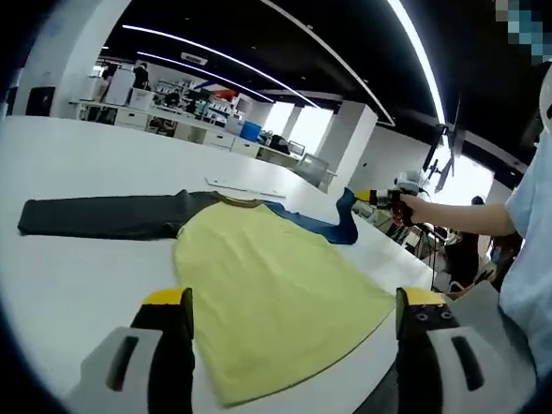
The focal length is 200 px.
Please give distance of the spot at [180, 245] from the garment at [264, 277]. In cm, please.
roughly 13.3 cm

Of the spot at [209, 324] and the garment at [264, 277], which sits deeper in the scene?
The garment at [264, 277] lies farther out.

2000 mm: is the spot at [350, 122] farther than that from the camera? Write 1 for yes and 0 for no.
1

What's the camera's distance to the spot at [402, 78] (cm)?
Roughly 226.4 cm from the viewpoint.

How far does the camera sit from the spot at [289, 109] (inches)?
Estimated at 221.4 in.

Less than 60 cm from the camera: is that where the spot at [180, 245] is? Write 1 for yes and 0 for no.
1

